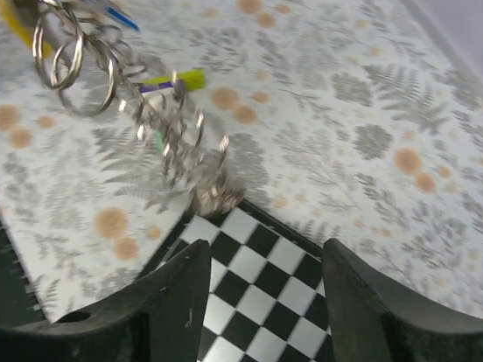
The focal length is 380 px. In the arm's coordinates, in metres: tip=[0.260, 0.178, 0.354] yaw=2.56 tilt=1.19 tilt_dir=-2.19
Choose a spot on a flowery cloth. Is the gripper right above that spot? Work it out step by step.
Flowery cloth: at (379, 159)
Spot straight below the gripper: (239, 297)
Offset right in the picture: about 0.201 m
Offset up in the picture: about 0.200 m
Picture right, in the arm's axes = (cos(yaw), sin(yaw)) = (cos(2.56), sin(2.56)) = (-0.836, 0.549)
Picture up, in the arm's axes = (-sin(yaw), cos(yaw)) = (-0.549, -0.836)
Move = offset right * picture right + offset up * picture up = 0.201 * (-0.836, 0.549) + 0.200 * (-0.549, -0.836) = (-0.278, -0.057) m
Goal = tip + move = (0.260, 0.178) + (-0.278, -0.057) = (-0.018, 0.121) m
Length of the move = sqrt((-0.278)^2 + (-0.057)^2) = 0.284 m
Lined up (within 0.02 m)? 0.284 >= 0.02, so no
